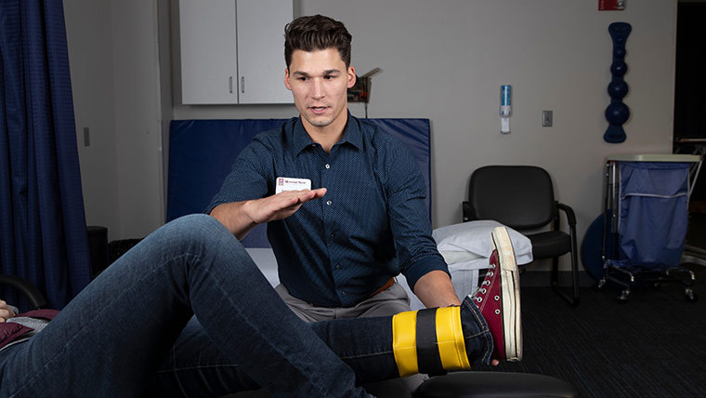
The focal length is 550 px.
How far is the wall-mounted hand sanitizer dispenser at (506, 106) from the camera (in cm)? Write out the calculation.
Edge pixels: (505, 84), (505, 134)
Physical size ≈ 35.5 cm
Size in the image = 134 - 84 = 50 px
Depth = focal length · physical size / size in the image = 550 · 35.5 / 50 = 390.5 cm
